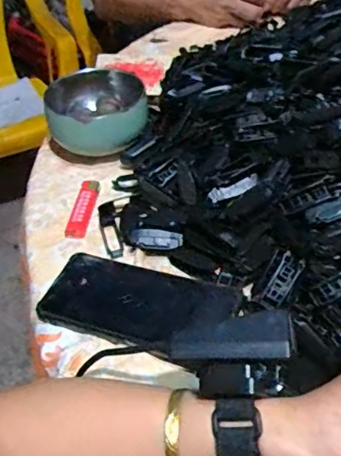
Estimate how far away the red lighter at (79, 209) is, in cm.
51.5
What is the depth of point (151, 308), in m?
0.412
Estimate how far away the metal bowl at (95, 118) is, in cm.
58.6
